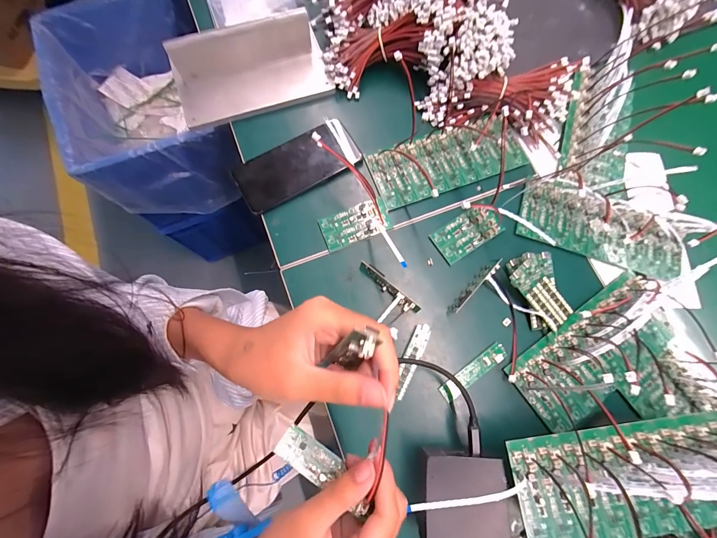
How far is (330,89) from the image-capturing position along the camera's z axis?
1.373 ft

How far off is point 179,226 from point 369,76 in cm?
62.7

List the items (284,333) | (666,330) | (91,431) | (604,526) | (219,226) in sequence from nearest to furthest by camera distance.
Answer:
(284,333) → (91,431) → (604,526) → (666,330) → (219,226)

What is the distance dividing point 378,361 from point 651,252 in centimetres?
39.9

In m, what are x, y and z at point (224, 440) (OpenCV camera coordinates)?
(-0.176, 0.226, 0.411)

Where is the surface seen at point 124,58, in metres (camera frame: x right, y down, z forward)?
(-0.537, -0.484, 0.717)

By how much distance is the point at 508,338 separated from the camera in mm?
349

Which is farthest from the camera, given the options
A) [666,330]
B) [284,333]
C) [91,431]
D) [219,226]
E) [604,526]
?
[219,226]

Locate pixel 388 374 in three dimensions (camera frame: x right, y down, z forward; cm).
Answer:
(1.7, 5.9, 17.5)

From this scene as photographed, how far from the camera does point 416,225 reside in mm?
382

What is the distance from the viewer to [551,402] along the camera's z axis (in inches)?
12.84

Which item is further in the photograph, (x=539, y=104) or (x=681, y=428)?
(x=539, y=104)

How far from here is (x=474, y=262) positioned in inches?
14.54

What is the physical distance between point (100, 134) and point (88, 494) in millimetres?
697

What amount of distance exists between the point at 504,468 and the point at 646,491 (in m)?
0.096

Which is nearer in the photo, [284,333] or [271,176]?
[284,333]

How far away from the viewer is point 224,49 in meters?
0.387

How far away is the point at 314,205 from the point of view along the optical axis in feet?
1.283

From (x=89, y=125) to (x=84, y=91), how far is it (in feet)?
0.402

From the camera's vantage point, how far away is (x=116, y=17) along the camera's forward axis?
65.6 cm

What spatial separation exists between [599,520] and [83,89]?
1090mm

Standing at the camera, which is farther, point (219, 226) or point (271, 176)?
point (219, 226)

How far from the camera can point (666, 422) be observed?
10.84 inches
